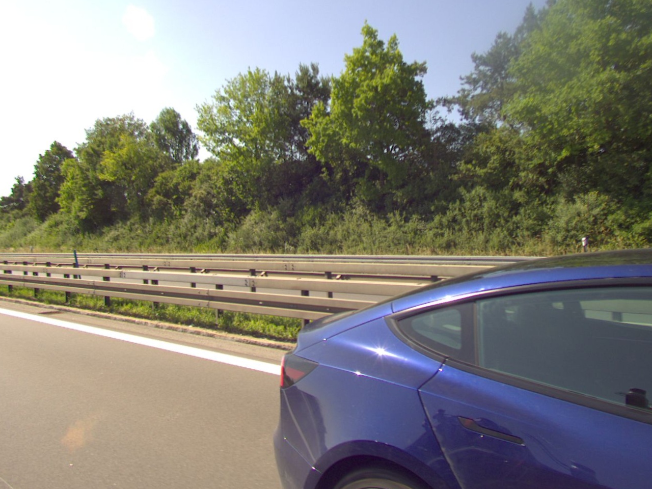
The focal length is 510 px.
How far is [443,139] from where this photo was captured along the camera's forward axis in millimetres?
31778

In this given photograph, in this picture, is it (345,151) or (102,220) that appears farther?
(102,220)

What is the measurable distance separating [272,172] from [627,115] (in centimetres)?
2339

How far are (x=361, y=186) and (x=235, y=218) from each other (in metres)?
12.3

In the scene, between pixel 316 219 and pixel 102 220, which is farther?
pixel 102 220

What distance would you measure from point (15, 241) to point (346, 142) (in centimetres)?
5406

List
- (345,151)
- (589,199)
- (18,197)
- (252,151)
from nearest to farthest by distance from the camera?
1. (589,199)
2. (345,151)
3. (252,151)
4. (18,197)

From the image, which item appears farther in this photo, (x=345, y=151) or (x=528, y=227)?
(x=345, y=151)

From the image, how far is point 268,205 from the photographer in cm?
3621

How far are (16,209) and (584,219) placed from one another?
78.4m

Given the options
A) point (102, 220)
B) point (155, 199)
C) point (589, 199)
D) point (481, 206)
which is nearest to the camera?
point (589, 199)

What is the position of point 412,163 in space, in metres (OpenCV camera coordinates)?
(5.26, -4.79, 31.14)

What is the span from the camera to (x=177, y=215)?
41.9 m

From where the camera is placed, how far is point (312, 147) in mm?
31865

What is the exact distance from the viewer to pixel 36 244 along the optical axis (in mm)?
58018

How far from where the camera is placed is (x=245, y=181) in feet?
122

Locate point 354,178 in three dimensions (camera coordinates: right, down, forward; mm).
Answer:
(1917, -4335, 34200)

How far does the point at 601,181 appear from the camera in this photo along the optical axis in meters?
22.7

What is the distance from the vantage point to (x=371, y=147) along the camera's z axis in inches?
1220

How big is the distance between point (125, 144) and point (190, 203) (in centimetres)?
1154

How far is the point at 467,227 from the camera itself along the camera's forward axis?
25.1m

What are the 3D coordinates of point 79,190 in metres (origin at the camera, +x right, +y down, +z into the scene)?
(-28.67, -6.13, 58.03)

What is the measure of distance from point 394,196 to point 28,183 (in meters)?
68.1
